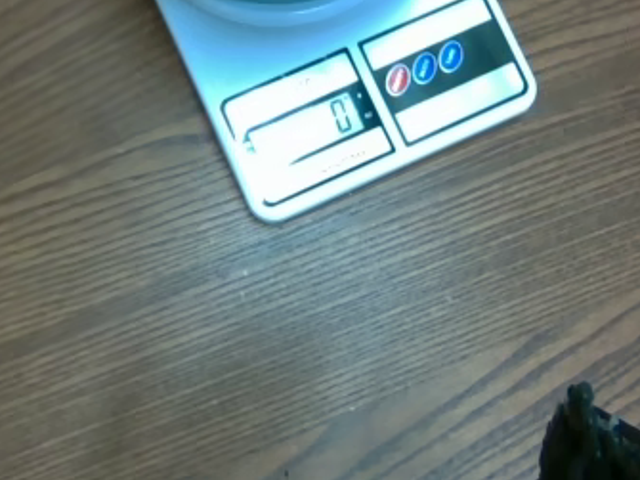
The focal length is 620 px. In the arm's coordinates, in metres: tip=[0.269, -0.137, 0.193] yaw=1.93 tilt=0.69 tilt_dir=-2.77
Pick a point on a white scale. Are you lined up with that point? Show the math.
White scale: at (354, 81)
Going straight down, the gripper lands at: (263, 380)
Offset right in the image ≈ 0.043 m
Offset up in the image ≈ 0.139 m
Image right, in the arm's axes = (cos(yaw), sin(yaw)) = (cos(1.93), sin(1.93)) = (-0.352, 0.936)
Image up, in the arm's axes = (-sin(yaw), cos(yaw)) = (-0.936, -0.352)
Move = offset right × image right + offset up × image up = 0.043 × (-0.352, 0.936) + 0.139 × (-0.936, -0.352) = (-0.145, -0.009) m
Goal = tip + move = (0.269, -0.137) + (-0.145, -0.009) = (0.124, -0.146) m
Distance to move = √((-0.145)² + (-0.009)²) = 0.145 m
Lined up (within 0.02 m)? 0.145 ≥ 0.02, so no
